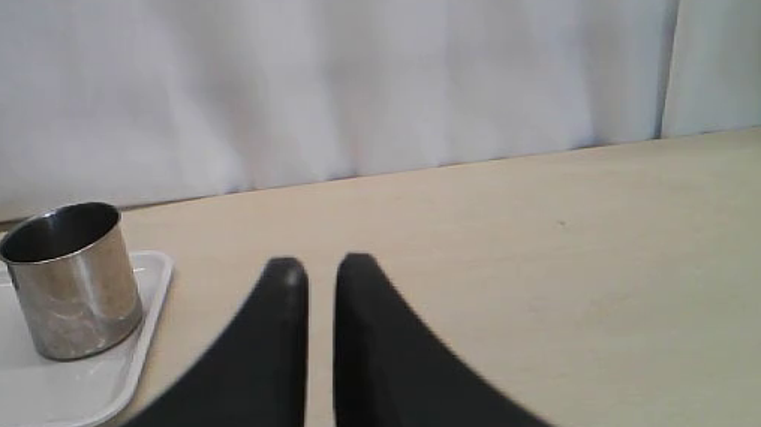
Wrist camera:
Prompt: What is the length of the shiny round steel mug at column 92, row 312 at its widest or tallest, whichever is longer, in inches? Format: JSON
Response: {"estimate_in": 4.3}

